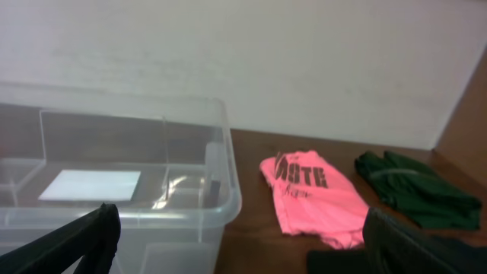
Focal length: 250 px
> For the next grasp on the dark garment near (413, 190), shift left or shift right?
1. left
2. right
2.
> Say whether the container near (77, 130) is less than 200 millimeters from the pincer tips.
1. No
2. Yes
1.
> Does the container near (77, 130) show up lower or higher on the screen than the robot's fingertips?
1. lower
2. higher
2.
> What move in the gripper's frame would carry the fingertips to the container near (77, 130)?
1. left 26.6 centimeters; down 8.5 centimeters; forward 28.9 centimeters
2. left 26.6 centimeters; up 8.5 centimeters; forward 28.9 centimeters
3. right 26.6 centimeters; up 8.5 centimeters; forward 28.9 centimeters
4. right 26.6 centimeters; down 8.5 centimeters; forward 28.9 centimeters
1.
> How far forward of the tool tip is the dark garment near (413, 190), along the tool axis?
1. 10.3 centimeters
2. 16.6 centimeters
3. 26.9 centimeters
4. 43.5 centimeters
3.
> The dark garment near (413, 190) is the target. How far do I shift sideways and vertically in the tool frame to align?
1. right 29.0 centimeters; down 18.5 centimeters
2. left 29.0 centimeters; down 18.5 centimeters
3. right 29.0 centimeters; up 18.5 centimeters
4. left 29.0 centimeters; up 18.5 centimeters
1.
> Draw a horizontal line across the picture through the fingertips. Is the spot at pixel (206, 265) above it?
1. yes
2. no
2.
